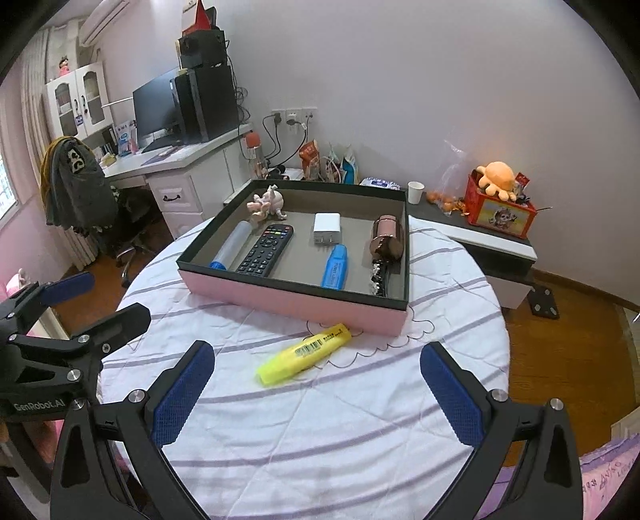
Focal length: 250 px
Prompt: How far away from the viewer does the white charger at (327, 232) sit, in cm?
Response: That's 35.1 cm.

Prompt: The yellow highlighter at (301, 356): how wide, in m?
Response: 0.025 m, roughly.

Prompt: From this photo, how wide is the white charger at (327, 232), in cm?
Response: 3.9 cm or so.

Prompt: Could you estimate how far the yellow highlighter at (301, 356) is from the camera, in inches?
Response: I'd estimate 9.1 in.

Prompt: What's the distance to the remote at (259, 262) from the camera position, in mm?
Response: 322 mm or so.

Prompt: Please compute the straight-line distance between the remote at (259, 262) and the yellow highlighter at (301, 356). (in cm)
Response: Around 14.5 cm.

